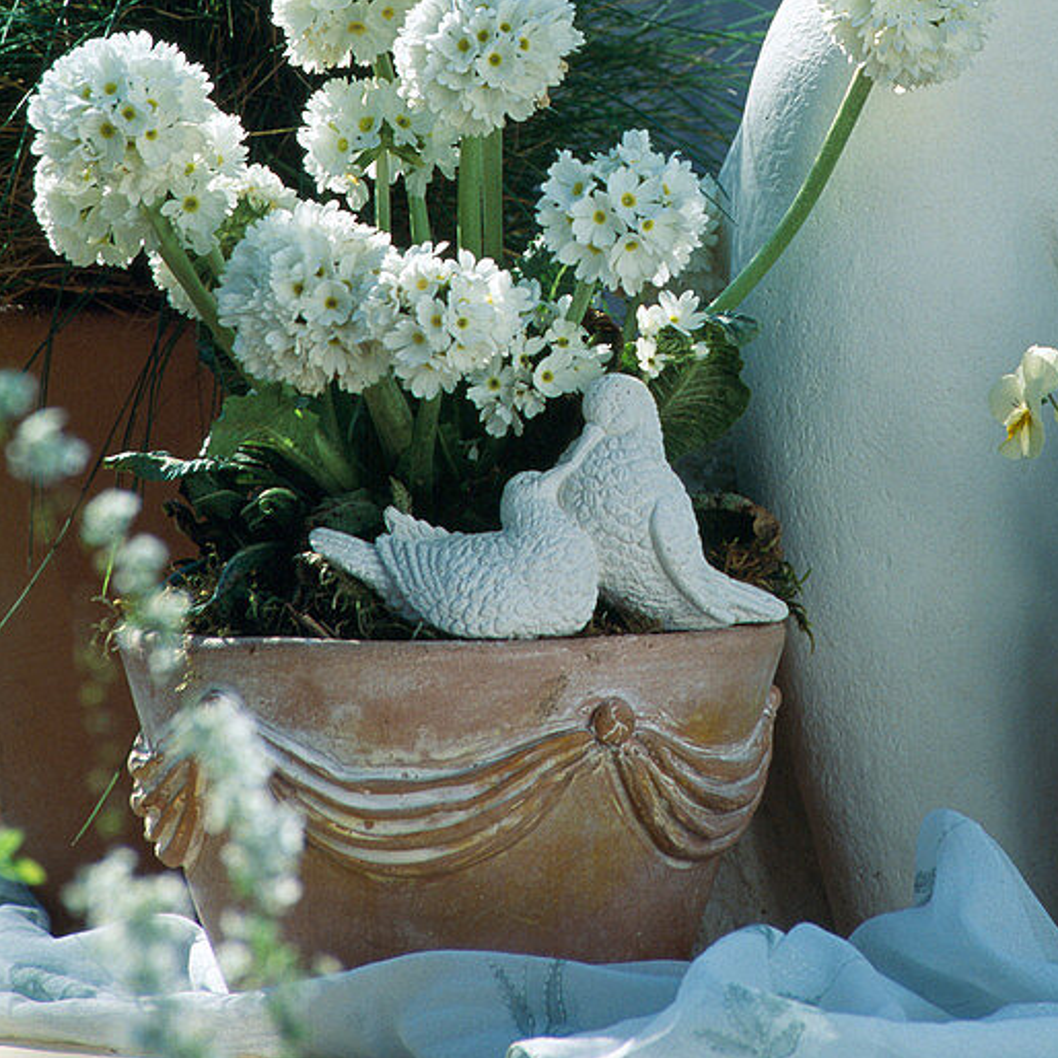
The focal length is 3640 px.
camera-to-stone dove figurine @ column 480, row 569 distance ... 1.20 metres
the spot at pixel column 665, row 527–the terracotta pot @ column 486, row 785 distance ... 0.11 metres
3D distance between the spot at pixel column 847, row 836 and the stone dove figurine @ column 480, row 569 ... 0.25 metres
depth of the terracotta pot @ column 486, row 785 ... 1.19 metres
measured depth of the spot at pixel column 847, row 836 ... 1.38 metres
